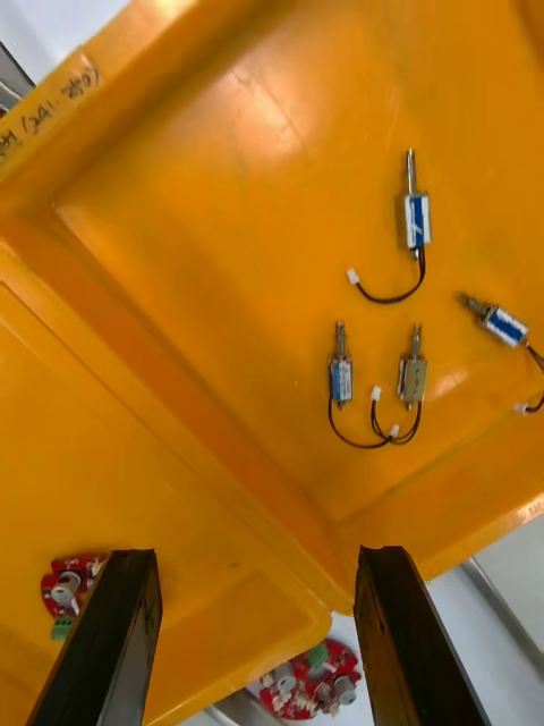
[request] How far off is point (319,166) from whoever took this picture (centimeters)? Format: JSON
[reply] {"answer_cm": 25.5}
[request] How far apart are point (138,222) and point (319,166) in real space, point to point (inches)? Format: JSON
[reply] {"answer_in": 4.3}
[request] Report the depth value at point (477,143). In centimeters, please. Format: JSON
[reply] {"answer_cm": 25.8}
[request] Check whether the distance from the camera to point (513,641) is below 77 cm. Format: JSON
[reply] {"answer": true}
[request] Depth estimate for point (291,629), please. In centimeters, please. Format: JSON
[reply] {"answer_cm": 30.2}
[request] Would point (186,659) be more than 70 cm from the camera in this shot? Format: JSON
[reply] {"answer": false}
